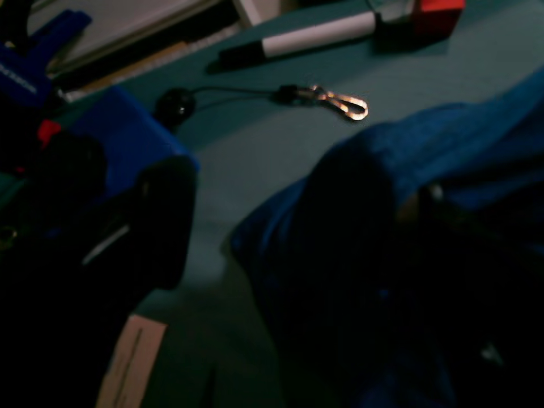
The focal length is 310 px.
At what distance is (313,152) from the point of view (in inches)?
9.93

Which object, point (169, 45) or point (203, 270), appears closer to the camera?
point (203, 270)

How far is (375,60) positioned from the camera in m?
0.266

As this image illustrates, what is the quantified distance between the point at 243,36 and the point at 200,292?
0.244m

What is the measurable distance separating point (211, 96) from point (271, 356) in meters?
0.229

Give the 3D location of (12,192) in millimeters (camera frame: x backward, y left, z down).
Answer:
(-295, 242, -10)

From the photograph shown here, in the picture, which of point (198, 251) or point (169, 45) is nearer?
point (198, 251)

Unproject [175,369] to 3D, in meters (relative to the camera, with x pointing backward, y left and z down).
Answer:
(-0.226, 0.070, 0.121)

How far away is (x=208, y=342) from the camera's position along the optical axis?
0.741 feet

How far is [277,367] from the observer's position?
0.688ft

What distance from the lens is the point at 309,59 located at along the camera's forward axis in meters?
0.281

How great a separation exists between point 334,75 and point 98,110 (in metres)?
0.201

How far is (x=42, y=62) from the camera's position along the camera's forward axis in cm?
28.2

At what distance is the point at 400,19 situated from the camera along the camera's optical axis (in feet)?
0.863

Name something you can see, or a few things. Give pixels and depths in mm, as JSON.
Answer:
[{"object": "marker", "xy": [302, 36], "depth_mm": 278}]

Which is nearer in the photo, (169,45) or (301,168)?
(301,168)

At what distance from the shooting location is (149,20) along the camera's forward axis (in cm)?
32.4

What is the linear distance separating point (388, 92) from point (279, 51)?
0.349 feet
